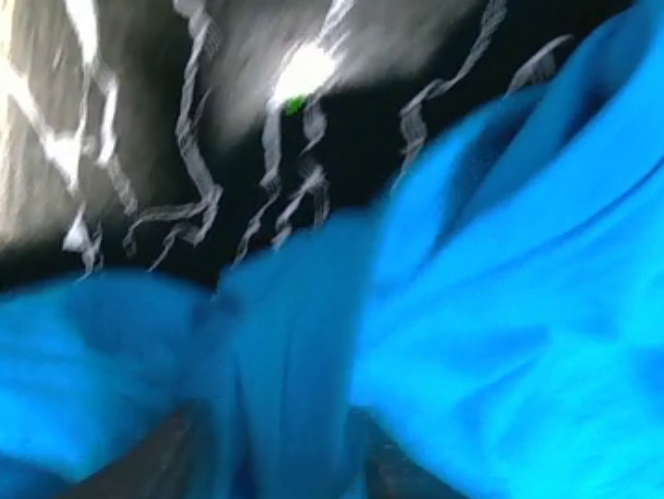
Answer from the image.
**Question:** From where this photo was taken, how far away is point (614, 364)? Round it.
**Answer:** It's about 0.21 m away.

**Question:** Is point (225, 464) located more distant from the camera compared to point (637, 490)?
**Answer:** no

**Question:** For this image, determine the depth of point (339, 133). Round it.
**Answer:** It's 0.18 m away.

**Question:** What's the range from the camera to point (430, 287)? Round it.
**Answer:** That's 0.16 m.

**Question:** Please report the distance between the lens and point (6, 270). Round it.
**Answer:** Close to 0.18 m.

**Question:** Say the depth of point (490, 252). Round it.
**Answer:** Roughly 0.16 m from the viewpoint.

